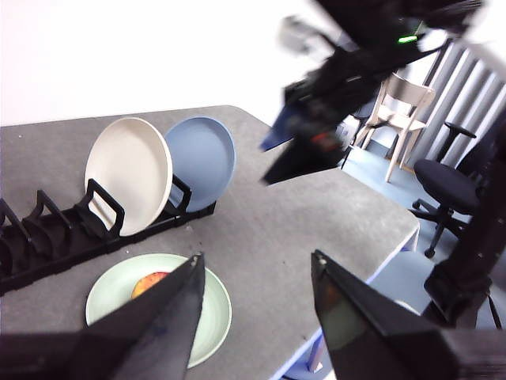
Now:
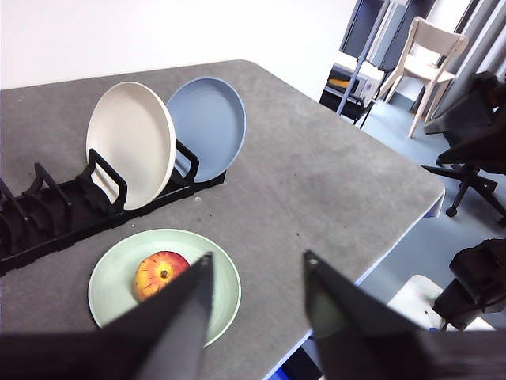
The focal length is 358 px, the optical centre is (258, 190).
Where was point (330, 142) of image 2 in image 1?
[312, 179]
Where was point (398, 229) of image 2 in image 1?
[377, 259]
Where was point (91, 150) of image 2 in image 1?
[90, 180]
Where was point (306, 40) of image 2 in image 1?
hidden
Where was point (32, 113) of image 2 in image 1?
[31, 148]
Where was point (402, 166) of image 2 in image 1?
[378, 202]
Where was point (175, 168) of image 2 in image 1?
[168, 198]
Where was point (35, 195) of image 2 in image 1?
[35, 221]
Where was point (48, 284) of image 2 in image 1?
[45, 305]
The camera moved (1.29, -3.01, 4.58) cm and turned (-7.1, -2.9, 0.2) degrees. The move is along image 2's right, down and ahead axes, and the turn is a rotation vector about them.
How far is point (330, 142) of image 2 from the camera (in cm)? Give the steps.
In image 1: (312, 179)
Lens distortion: small
Without the rotation = (312, 179) rotated by (7.1, 2.9, -0.2) degrees = (331, 134)
Parallax in y = 134 - 142 = -8 px, too small to triangulate
Estimated depth: about 96.3 cm
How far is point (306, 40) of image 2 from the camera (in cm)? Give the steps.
In image 1: hidden, so can't triangulate
Estimated depth: about 149.1 cm
